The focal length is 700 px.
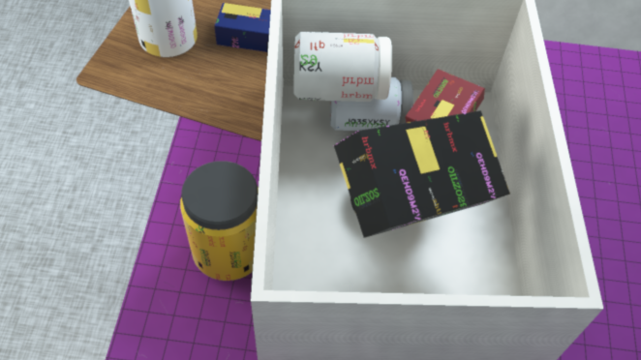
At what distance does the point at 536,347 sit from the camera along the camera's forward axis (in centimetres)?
66.9

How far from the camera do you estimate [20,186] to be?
5.425ft

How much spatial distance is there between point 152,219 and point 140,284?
0.276ft

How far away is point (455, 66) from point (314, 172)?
0.23 meters

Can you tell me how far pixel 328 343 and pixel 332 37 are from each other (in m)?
0.34

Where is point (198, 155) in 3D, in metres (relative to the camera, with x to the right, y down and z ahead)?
(-0.153, -0.031, 0.880)

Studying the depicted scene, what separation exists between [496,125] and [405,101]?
0.14 meters

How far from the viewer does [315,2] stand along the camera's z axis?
82.4cm

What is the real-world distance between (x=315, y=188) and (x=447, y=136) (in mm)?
226

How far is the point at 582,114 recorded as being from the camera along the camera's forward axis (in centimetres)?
94.0

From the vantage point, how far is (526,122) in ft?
2.59

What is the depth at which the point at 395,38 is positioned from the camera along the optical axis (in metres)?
0.87

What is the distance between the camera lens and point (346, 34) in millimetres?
804

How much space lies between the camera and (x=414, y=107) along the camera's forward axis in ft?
2.50

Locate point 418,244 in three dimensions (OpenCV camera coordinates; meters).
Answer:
(0.114, 0.075, 0.813)

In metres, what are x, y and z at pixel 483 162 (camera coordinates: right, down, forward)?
(0.161, -0.018, 0.691)

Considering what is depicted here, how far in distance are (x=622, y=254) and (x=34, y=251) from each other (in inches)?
48.70

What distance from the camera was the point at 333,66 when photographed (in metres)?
0.78
